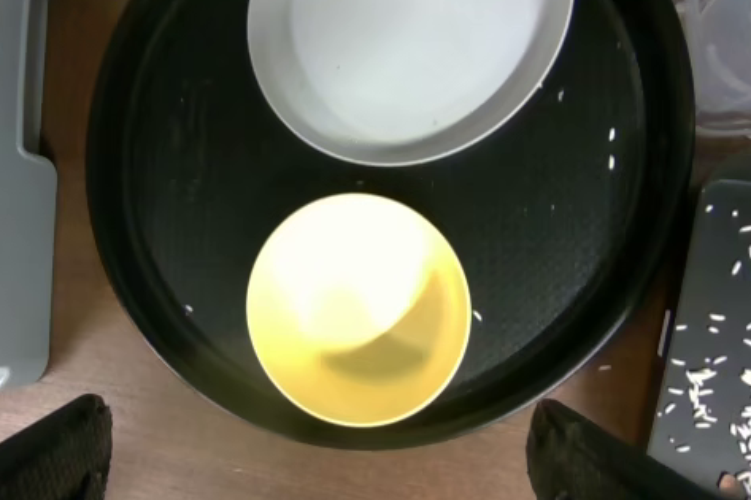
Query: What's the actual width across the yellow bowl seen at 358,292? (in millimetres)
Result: 122 mm
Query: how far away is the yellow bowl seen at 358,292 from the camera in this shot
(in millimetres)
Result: 305 mm
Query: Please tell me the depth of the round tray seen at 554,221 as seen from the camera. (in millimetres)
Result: 281 mm
